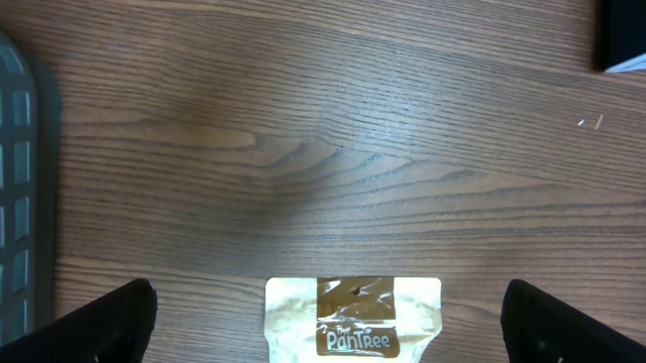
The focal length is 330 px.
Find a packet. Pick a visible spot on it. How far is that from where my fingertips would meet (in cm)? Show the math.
Where the fingertips would meet: pixel (320, 298), depth ≈ 9.5 cm
Packet: pixel (339, 319), depth ≈ 28.0 cm
Ahead = object depth − fingertip depth = 28.0 − 9.5 = 18.5 cm
Right of the fingertips ≈ 1.4 cm
Down from the fingertips ≈ 8.4 cm
Straight-line distance = √(ahead² + right² + down²) = √(18.5² + 1.4² + 8.4²) = 20.4 cm
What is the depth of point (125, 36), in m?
0.24
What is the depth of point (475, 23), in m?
0.26
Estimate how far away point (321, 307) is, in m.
0.28
